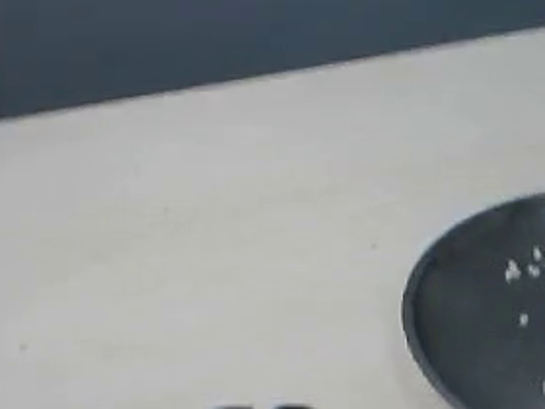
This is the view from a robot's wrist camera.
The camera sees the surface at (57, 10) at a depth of 881 millimeters.
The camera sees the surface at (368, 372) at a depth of 408 millimeters.
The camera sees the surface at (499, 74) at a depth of 655 millimeters.
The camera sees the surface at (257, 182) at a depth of 560 millimeters.
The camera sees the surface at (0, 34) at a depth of 885 millimeters.
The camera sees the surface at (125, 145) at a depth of 619 millimeters.
